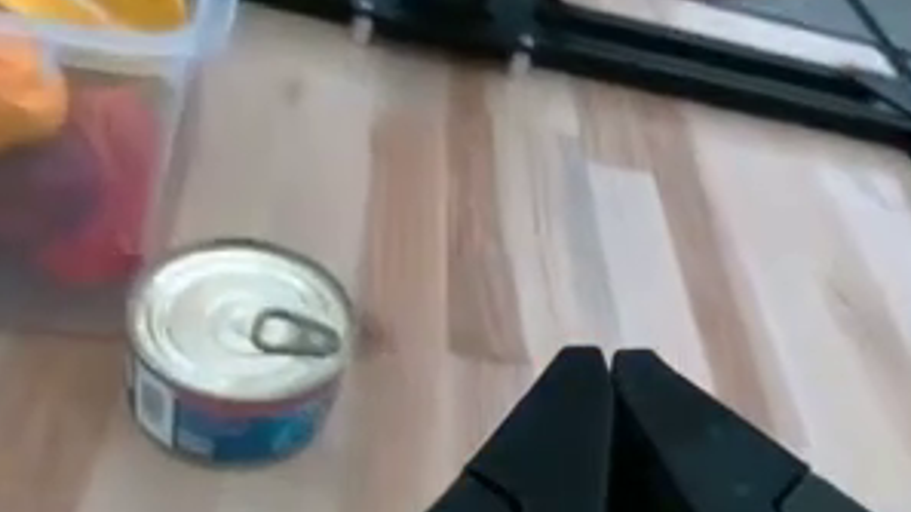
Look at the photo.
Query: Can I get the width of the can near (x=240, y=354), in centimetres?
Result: 7.9 cm
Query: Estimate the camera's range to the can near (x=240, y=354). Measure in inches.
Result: 14.4 in
